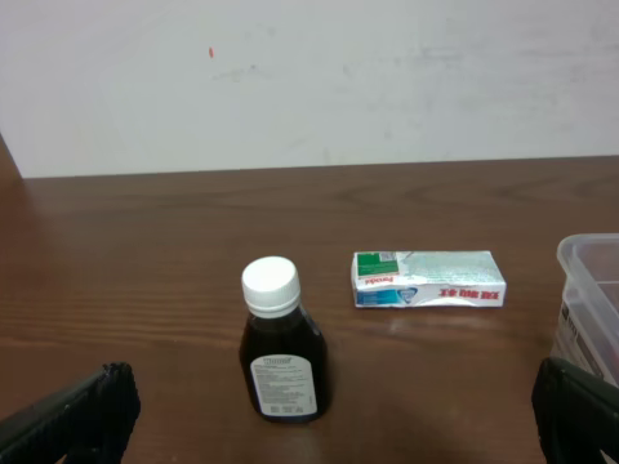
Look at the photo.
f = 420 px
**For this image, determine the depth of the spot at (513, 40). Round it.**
49 centimeters

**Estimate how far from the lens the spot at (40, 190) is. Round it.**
63 centimeters

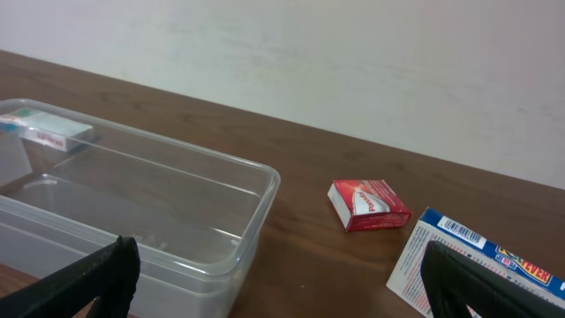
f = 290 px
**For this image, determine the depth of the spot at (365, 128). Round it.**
59 centimeters

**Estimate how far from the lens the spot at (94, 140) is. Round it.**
31 centimeters

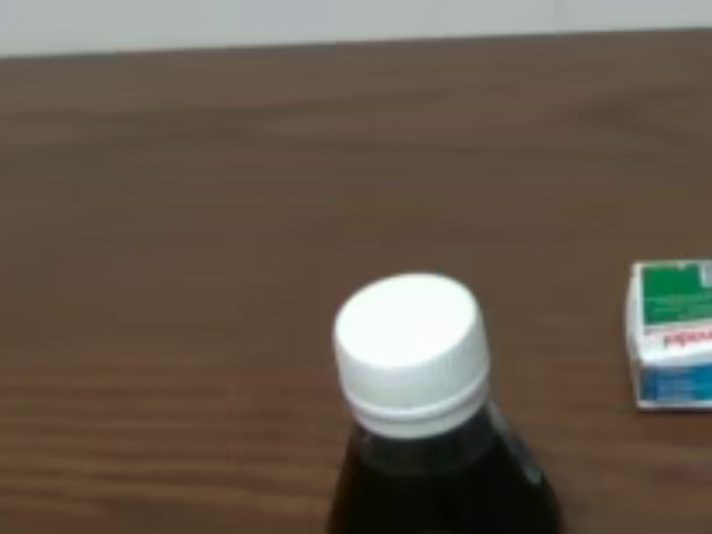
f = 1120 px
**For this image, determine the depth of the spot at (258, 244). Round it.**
47 centimeters

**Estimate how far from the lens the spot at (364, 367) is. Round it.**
22 centimeters

